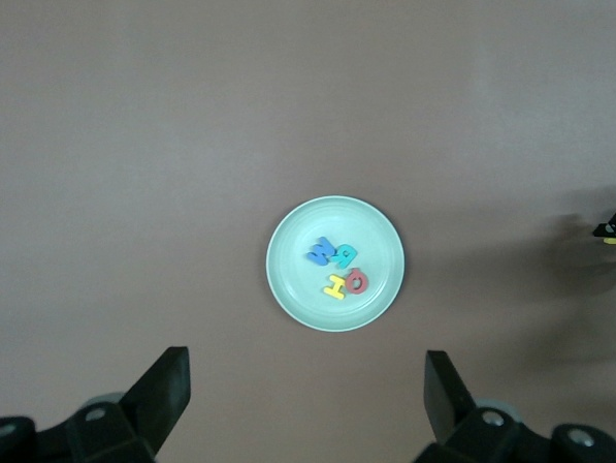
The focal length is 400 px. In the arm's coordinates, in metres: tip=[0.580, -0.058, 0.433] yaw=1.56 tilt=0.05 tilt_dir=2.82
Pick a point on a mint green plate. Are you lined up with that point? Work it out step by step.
Mint green plate: at (341, 219)
Where the gripper would land: (323, 248)
Offset right in the picture ≈ 0.027 m
Offset up in the picture ≈ 0.043 m
Picture right, in the arm's axes = (cos(yaw), sin(yaw)) = (cos(1.56), sin(1.56)) = (0.011, 1.000)
Picture up, in the arm's axes = (-sin(yaw), cos(yaw)) = (-1.000, 0.011)
Move = offset right × picture right + offset up × picture up = 0.027 × (0.011, 1.000) + 0.043 × (-1.000, 0.011) = (-0.043, 0.027) m
Goal = tip + move = (0.580, -0.058) + (-0.043, 0.027) = (0.537, -0.031) m
Length of the move = √((-0.043)² + 0.027²) = 0.051 m
Lined up (within 0.02 m)? 0.051 ≥ 0.02, so no
